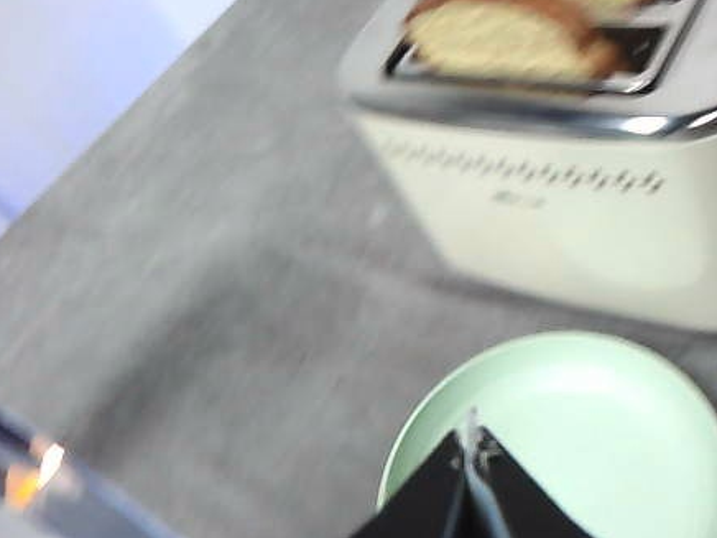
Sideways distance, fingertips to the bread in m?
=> 0.019 m right, more or less.
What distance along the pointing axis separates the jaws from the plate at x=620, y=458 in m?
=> 0.248 m or so.
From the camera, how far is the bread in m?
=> Its depth is about 0.349 m.
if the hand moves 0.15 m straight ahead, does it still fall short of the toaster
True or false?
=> True
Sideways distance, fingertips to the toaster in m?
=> Something like 0.076 m right.
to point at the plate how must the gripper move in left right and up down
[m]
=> Shift 0.087 m right and 0.163 m down.
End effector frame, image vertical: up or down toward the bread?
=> Move up in the image.
